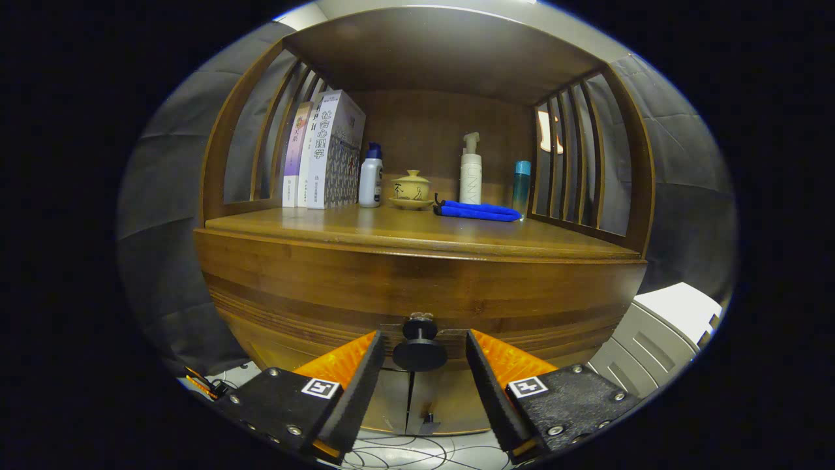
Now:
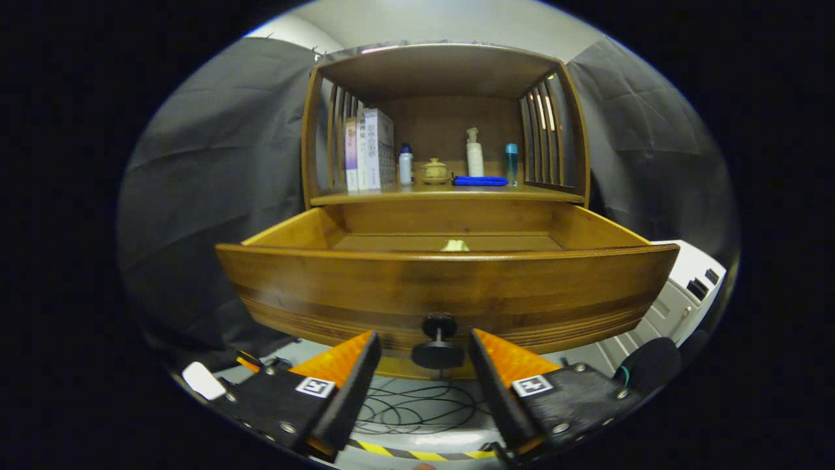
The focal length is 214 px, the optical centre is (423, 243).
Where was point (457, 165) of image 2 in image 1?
[445, 184]
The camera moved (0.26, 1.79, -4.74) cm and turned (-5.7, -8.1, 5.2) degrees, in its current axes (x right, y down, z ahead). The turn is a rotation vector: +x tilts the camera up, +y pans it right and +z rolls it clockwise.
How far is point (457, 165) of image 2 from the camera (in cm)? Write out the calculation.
Same point in image 1: (445, 184)
Lens distortion: too large to triangulate
Depth ≈ 65.2 cm
